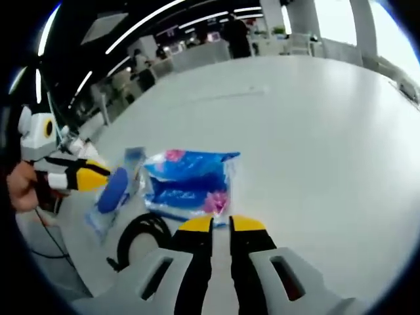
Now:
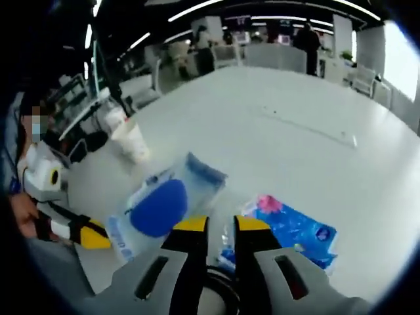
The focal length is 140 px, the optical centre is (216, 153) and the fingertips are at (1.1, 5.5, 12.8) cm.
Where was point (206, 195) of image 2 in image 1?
[138, 169]
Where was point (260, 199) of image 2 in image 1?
[169, 154]
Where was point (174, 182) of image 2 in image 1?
[120, 170]
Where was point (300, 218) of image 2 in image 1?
[200, 155]
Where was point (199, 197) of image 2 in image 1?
[134, 173]
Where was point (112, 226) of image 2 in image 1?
[87, 218]
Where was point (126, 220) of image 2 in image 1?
[95, 210]
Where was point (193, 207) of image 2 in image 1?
[131, 179]
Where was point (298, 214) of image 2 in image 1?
[199, 153]
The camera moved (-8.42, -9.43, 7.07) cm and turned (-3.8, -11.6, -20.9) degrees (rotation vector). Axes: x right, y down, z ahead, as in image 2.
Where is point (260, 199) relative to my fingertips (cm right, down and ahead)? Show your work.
Same point in image 1: (169, 154)
Lens distortion: too large to triangulate
Depth ≈ 16.8 cm
Right of the camera ≈ 5.8 cm
Down from the camera ≈ 6.0 cm
Offset = (right, down, depth) − fingertips = (5.8, 6.0, 16.8) − (1.1, 5.5, 12.8) = (4.7, 0.5, 4.0) cm
Would closing now pinch that exact spot? no
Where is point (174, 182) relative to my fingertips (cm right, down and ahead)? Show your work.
Same point in image 1: (120, 170)
Lens distortion: too large to triangulate
Depth ≈ 21.3 cm
Right of the camera ≈ -6.6 cm
Down from the camera ≈ 4.5 cm
Offset = (right, down, depth) − fingertips = (-6.6, 4.5, 21.3) − (1.1, 5.5, 12.8) = (-7.7, -1.0, 8.5) cm
Would closing now pinch that exact spot? no
